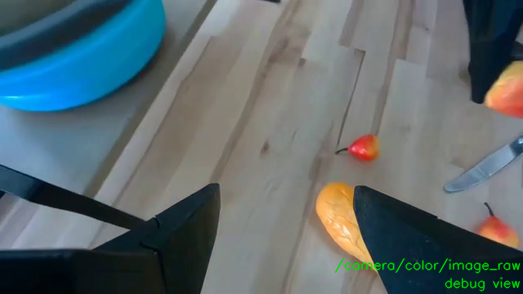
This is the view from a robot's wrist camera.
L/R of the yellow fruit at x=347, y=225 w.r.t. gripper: right
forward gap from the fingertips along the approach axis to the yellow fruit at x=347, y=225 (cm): 11
